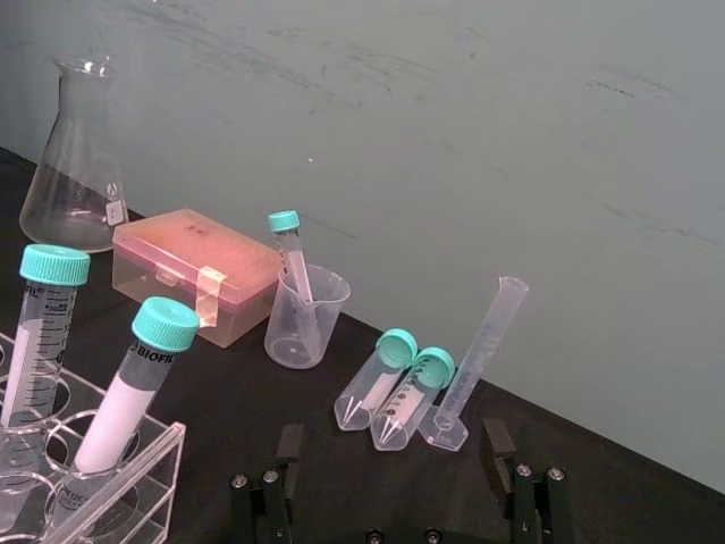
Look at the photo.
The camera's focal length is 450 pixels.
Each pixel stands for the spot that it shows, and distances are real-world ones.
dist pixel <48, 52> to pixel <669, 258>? 41.2 inches
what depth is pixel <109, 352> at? 12.1 inches
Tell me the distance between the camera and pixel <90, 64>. 14.2 inches
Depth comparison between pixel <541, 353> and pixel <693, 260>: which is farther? Pixel <541, 353>
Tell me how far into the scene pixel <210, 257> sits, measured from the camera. 13.9 inches
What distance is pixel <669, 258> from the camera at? 21.6 inches
